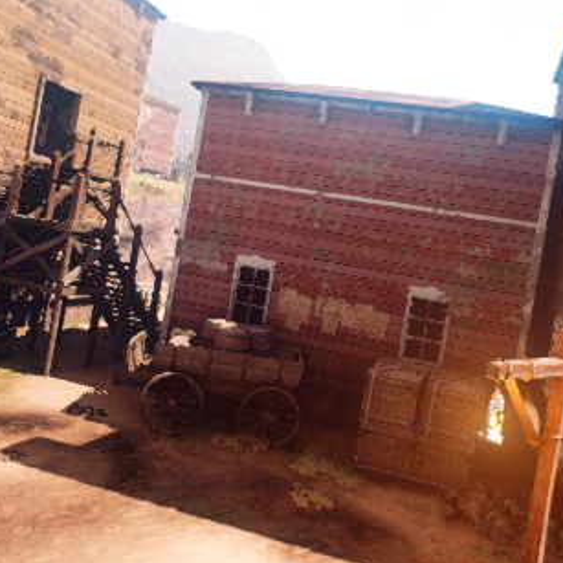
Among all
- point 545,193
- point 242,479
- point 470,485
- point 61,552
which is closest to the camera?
point 61,552

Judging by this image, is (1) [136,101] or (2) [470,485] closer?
(2) [470,485]

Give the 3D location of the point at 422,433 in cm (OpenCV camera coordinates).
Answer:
(252, 263, 1025)

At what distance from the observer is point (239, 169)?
44.6 ft

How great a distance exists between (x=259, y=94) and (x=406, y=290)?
560cm

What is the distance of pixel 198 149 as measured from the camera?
45.6 feet

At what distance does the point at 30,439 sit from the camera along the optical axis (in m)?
10.1

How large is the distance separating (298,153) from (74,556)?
8.96 metres

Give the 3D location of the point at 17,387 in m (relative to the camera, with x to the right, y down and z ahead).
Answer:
(-5.23, 2.08, 12.64)

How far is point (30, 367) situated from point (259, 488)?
733cm

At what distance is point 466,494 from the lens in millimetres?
9506

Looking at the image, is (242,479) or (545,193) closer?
(242,479)

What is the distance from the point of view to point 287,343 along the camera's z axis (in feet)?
43.5

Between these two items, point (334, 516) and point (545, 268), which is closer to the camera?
point (334, 516)

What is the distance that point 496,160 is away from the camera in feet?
38.4

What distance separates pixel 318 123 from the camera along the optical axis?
13.0m

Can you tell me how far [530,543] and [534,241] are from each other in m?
6.87

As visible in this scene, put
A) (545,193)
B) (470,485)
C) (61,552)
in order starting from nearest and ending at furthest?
1. (61,552)
2. (470,485)
3. (545,193)

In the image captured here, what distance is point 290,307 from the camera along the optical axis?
1321cm

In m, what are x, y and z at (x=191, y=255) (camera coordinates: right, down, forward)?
(-2.02, -0.66, 14.01)

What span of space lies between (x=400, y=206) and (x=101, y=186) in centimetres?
1169

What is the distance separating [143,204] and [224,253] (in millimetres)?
25585

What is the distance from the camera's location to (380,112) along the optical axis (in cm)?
1249
